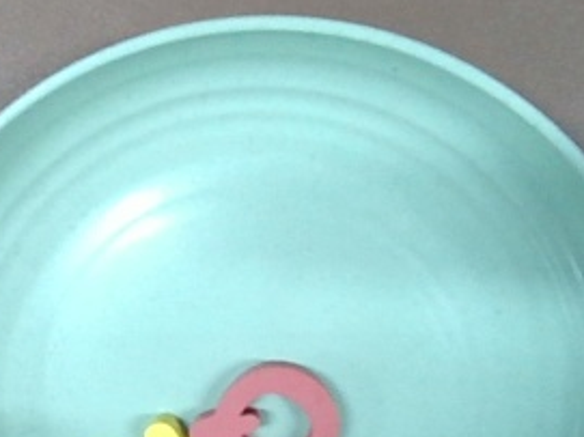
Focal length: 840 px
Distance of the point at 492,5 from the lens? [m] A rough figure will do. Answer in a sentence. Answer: The distance between the camera and the point at 492,5 comes out to 0.22 meters.
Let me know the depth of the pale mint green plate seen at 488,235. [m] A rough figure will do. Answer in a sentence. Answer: The depth of the pale mint green plate seen at 488,235 is 0.22 meters.
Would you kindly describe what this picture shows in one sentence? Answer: The picture shows part of a shiny mint green plate seen from above on a brownish surface, with a curved pink item and a small yellow item partly visible at the bottom edge.
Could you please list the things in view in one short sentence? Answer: There is a mint green plate, a curved pink object and a small yellow object on a brownish surface.
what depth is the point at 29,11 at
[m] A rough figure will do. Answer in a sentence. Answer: In camera coordinates, the point at 29,11 has a depth of 0.22 meters.
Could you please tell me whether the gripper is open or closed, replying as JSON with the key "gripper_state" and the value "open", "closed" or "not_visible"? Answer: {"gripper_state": "not_visible"}
